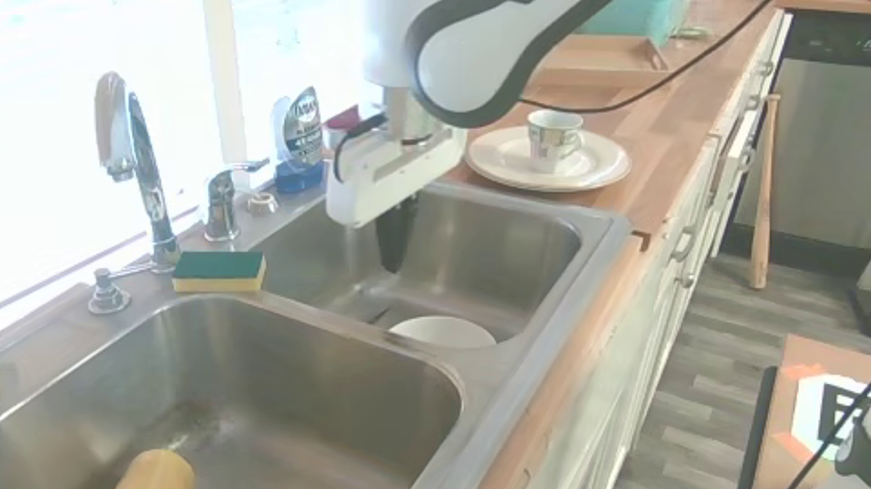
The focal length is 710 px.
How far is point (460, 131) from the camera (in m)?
0.777
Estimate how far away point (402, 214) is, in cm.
77.4
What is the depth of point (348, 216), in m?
0.681
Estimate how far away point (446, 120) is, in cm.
57.2
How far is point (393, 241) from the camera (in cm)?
77.9
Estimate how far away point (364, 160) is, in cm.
66.3
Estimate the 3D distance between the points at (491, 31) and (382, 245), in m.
0.313
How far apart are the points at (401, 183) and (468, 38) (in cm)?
22.5
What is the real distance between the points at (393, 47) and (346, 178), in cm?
12.2
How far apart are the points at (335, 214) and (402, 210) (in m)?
0.110
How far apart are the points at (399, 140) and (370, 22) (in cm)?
11.4
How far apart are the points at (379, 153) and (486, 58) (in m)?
0.175
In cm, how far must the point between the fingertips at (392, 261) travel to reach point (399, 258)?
1.1
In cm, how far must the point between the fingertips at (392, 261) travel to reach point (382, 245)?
3.3
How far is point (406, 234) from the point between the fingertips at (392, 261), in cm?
3.8
